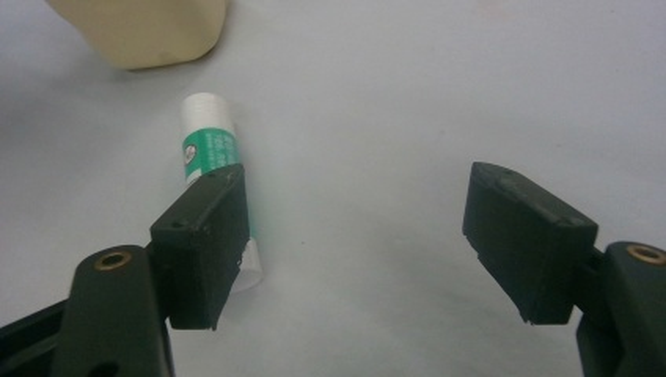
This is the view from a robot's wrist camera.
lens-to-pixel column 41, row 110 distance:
23 centimetres
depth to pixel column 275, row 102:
19 centimetres
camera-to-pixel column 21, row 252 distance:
17 centimetres
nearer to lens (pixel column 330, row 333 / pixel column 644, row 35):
Pixel column 330, row 333
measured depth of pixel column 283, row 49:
21 centimetres
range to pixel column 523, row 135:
15 centimetres
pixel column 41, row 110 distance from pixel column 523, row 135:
29 centimetres
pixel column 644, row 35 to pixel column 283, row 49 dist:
19 centimetres
